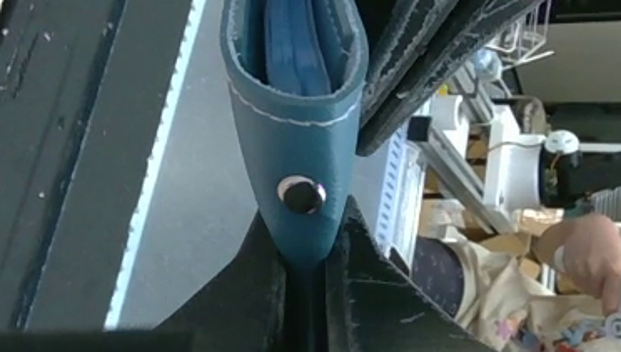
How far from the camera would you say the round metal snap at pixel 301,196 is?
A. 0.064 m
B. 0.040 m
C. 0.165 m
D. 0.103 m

D. 0.103 m

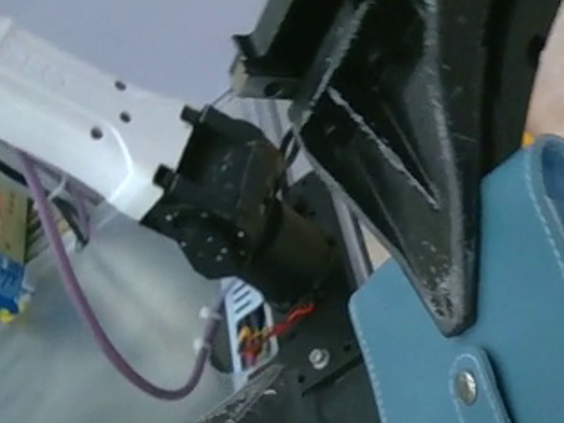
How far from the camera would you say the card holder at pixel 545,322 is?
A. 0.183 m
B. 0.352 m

A. 0.183 m

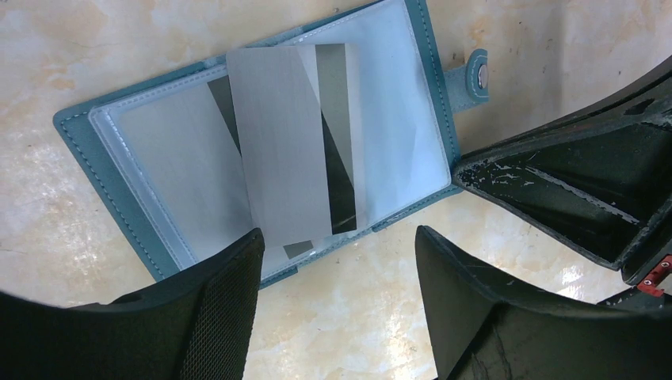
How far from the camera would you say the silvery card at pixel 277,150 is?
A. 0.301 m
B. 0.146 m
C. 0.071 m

B. 0.146 m

